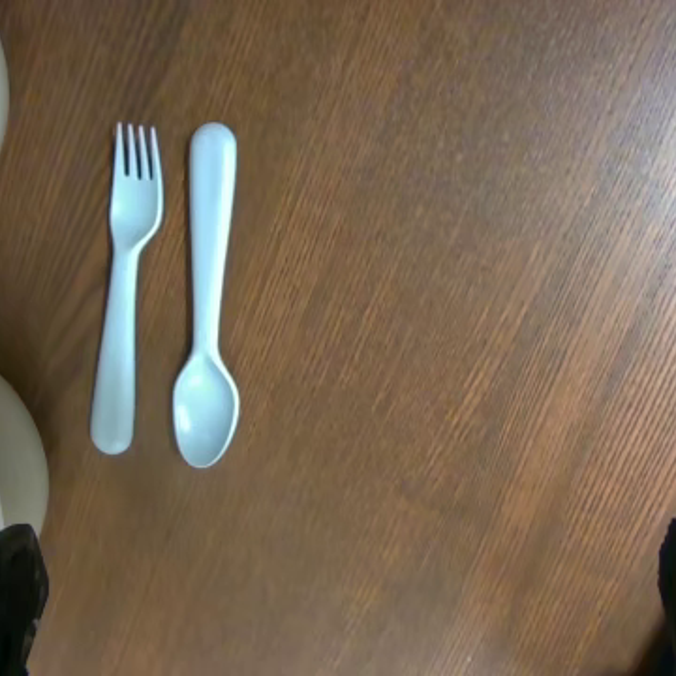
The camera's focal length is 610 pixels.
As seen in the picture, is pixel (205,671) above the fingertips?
no

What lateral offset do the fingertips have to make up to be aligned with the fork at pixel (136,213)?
10 cm left

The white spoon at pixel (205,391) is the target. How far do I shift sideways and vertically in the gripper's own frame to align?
6 cm left, 8 cm down

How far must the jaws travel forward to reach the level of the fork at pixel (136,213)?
21 cm

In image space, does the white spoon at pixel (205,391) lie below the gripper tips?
no

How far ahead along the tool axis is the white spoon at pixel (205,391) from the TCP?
18 cm

